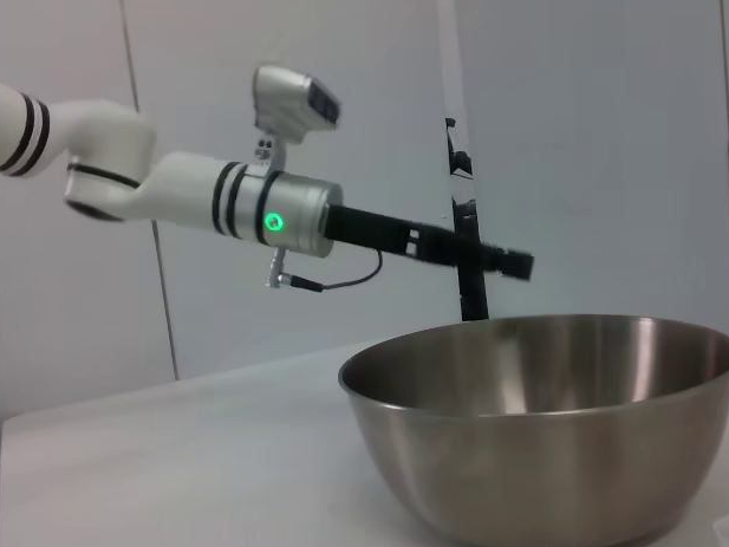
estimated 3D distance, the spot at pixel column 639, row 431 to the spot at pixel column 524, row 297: 610 mm
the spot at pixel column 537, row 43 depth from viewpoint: 822 mm
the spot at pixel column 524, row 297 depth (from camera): 938 mm
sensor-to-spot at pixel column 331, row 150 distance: 927 mm
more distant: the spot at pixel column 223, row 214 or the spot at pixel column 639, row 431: the spot at pixel column 223, row 214
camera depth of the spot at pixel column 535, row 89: 840 mm
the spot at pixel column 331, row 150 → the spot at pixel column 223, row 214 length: 423 mm
